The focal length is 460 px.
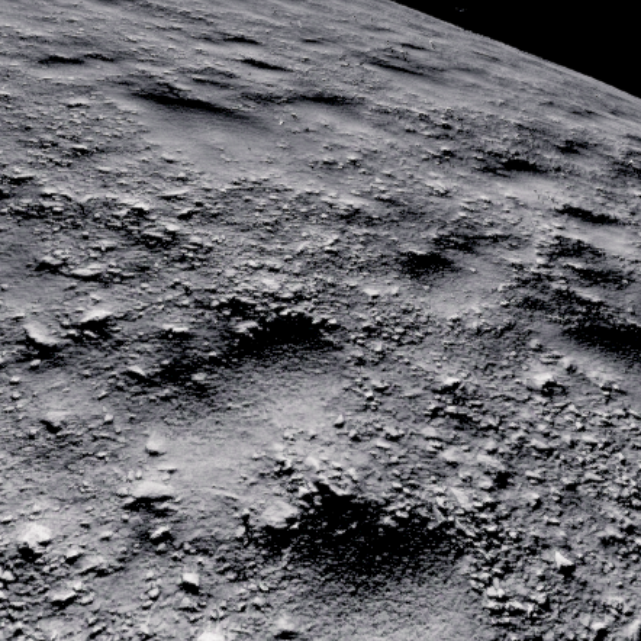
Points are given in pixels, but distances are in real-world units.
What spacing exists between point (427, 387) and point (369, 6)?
1192 centimetres

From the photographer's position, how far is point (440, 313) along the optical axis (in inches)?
110

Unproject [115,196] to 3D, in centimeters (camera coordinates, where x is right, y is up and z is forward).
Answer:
(-133, 79, 296)

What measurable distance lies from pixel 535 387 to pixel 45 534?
231 cm

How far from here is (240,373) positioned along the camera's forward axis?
2.10 meters

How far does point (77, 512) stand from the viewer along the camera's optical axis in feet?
4.88

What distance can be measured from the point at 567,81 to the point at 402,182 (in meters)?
8.46

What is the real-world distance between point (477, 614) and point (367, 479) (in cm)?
57

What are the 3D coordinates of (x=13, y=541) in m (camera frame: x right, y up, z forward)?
(-0.97, -0.70, 1.38)

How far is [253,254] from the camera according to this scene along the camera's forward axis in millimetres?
2821

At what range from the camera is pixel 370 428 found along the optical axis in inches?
80.4

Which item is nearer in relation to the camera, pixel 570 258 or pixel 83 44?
pixel 570 258

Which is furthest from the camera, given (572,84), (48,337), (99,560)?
(572,84)

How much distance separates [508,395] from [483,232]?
1723 mm

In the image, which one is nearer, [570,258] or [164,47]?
[570,258]

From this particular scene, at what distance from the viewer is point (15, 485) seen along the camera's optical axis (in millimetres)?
1506

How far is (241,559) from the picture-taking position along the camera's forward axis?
150 centimetres

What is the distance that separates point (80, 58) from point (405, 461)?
5.05 meters

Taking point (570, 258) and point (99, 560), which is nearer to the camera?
point (99, 560)

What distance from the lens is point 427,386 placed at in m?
2.32

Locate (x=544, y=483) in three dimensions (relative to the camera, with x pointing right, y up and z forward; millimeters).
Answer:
(966, -713, 2037)

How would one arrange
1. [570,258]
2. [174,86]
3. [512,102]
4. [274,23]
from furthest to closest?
[274,23], [512,102], [174,86], [570,258]

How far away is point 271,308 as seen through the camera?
2493 mm
